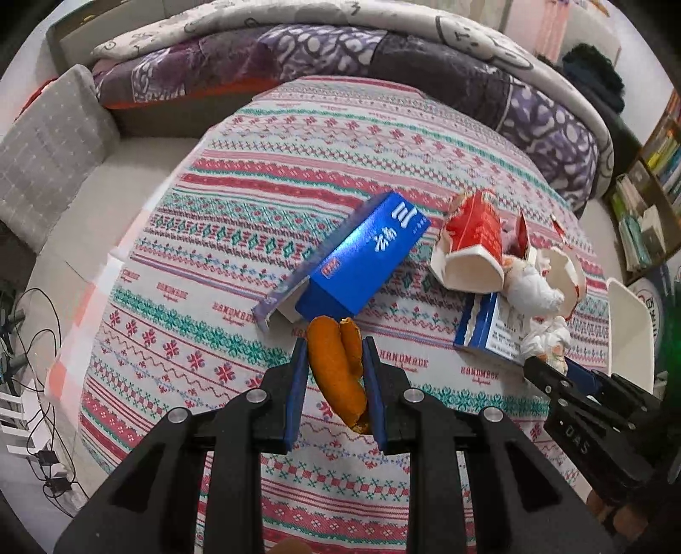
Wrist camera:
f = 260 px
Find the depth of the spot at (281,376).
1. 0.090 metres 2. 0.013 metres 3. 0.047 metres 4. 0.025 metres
1
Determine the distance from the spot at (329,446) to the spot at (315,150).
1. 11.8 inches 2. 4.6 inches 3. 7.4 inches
1
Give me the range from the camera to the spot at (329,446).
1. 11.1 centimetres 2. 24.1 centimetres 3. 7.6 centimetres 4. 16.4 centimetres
4
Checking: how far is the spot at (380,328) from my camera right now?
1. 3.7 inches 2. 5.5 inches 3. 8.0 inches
3
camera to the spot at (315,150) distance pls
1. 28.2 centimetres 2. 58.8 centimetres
1
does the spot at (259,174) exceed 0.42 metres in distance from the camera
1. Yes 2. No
2
